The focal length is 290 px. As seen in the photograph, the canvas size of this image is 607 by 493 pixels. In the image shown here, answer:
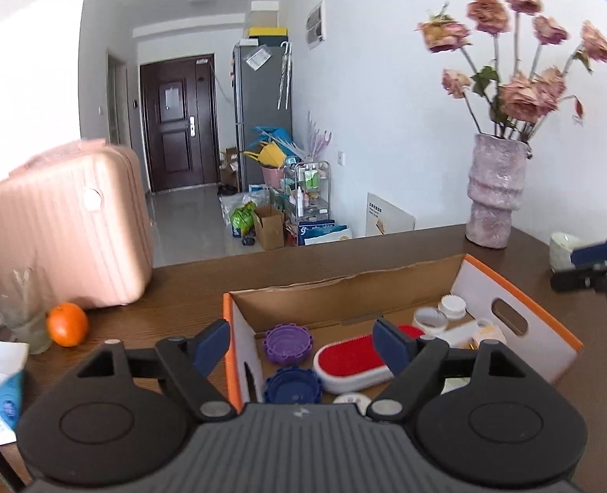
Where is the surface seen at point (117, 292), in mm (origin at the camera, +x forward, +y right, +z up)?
(365, -274, -67)

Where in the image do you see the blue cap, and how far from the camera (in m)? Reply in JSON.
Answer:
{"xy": [292, 387], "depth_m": 0.248}

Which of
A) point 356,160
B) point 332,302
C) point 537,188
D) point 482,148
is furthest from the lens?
point 356,160

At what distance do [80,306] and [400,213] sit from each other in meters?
1.243

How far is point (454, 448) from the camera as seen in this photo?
0.136 ft

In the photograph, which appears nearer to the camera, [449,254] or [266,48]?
[449,254]

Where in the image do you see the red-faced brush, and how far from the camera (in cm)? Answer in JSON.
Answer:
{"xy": [353, 359], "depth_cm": 26.7}

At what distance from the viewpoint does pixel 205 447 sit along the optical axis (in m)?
0.044

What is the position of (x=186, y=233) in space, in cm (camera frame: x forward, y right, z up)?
(270.0, -113.5, 13.1)

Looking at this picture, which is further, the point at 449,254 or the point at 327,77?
the point at 327,77

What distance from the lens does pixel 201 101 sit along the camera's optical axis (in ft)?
12.847

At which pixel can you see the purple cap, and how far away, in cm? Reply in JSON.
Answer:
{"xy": [286, 344], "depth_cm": 29.8}

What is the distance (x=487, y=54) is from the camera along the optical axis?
609 millimetres

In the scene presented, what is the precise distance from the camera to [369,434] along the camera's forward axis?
50mm

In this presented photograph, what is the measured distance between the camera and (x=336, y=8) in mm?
1420

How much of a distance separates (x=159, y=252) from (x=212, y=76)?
3.051 meters

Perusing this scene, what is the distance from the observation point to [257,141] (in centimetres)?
262.1

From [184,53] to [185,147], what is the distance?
154.9 cm

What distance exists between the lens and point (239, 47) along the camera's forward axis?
2334 mm

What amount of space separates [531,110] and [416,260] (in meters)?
0.338

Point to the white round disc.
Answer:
(353, 399)
